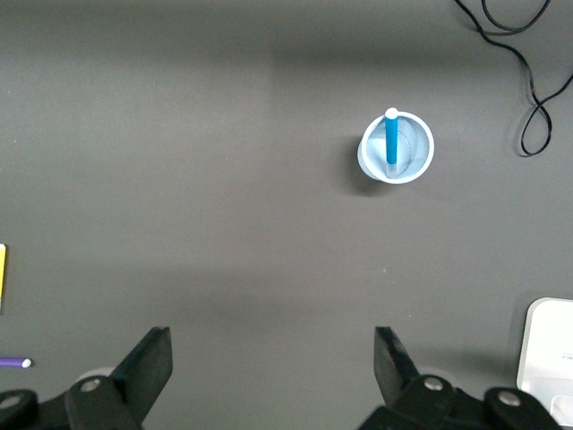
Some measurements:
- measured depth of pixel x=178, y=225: 57.6 centimeters
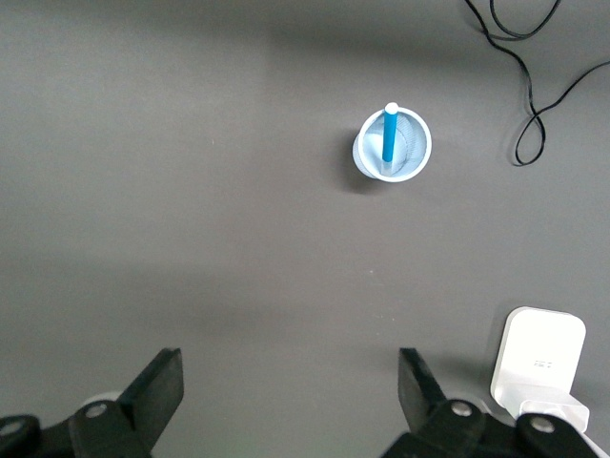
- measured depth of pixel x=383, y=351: 58.9 centimeters
